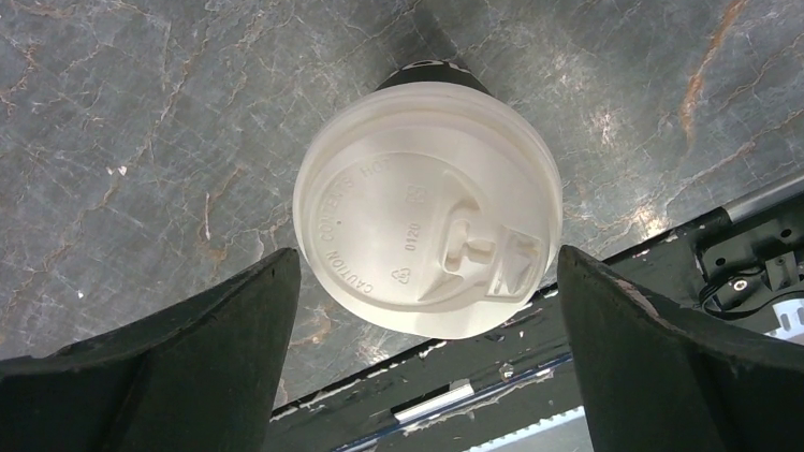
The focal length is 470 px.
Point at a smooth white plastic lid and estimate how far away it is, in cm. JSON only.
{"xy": [426, 201], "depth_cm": 14.1}
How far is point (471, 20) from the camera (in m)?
0.232
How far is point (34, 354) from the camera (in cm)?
34.2
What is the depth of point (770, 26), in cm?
23.2
